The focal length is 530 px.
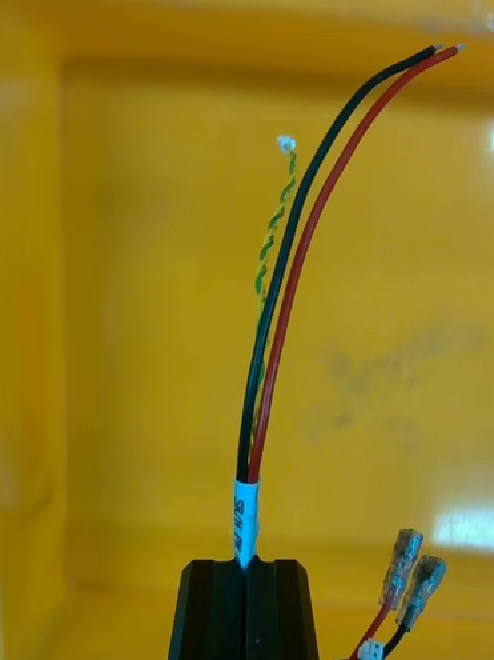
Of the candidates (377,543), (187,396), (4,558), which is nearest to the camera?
(4,558)

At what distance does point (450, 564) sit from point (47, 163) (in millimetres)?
284

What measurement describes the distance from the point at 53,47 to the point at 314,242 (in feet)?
0.437

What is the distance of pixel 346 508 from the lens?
0.900 feet

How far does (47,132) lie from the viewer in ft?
0.717

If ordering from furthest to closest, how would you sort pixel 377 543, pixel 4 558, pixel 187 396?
pixel 377 543
pixel 187 396
pixel 4 558

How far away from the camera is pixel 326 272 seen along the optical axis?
0.241 m

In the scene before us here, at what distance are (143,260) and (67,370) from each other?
0.066 metres

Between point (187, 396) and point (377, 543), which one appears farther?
point (377, 543)

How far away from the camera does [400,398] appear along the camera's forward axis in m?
0.257

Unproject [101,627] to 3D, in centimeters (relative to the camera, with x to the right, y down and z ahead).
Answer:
(-7.4, 15.1, 26.7)

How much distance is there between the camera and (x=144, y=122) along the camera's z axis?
8.80 inches

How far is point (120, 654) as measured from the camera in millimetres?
254

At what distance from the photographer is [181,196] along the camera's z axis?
0.232 metres

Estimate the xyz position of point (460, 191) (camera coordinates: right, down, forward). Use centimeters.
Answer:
(9.4, -6.1, 23.0)

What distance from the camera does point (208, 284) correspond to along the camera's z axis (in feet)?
0.798

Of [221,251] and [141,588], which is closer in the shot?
[221,251]

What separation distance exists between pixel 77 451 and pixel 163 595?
95 millimetres

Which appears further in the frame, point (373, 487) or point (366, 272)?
point (373, 487)

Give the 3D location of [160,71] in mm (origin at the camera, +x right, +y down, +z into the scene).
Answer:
(-36, -109, 218)

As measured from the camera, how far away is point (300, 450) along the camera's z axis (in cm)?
26.5

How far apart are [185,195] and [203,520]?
16.6 cm

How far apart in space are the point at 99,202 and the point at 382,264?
13.1 cm
